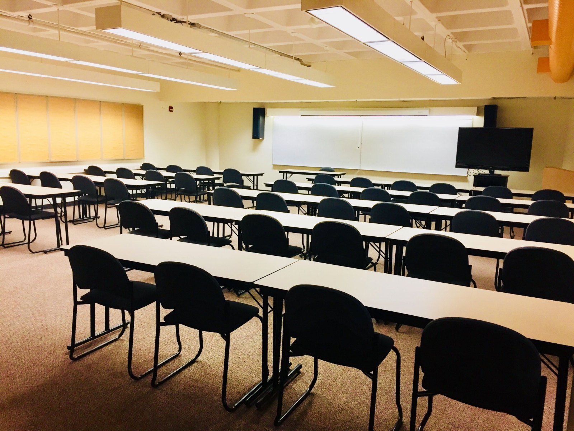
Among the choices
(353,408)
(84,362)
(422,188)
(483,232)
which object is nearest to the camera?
(353,408)

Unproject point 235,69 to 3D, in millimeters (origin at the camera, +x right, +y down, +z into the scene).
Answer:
(-1274, -3609, 11047)

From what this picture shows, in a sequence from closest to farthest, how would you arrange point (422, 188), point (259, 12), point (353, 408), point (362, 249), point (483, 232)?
point (353, 408), point (362, 249), point (483, 232), point (259, 12), point (422, 188)

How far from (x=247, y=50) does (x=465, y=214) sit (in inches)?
150

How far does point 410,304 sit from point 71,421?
1943mm

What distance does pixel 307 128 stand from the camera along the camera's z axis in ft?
39.5

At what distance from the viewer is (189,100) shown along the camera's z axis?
38.3 feet

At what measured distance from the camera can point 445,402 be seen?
2.69 m

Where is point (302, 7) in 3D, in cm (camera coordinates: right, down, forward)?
(11, -144, 309)

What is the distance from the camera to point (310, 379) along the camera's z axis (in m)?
2.92

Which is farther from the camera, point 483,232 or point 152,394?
point 483,232

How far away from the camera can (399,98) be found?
31.2 feet

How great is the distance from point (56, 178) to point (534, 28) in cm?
746

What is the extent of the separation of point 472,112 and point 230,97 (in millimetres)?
5711

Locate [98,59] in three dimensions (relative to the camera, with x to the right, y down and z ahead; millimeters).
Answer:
(-3051, -2527, 7238)

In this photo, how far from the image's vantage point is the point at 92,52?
723 centimetres

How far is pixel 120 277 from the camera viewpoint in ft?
8.89

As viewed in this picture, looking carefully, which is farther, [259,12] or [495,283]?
[259,12]

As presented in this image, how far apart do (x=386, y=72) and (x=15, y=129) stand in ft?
24.8

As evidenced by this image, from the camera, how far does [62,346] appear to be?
3301 millimetres

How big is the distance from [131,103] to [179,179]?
3289 mm

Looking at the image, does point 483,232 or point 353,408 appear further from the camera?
point 483,232

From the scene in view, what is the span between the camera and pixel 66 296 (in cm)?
428
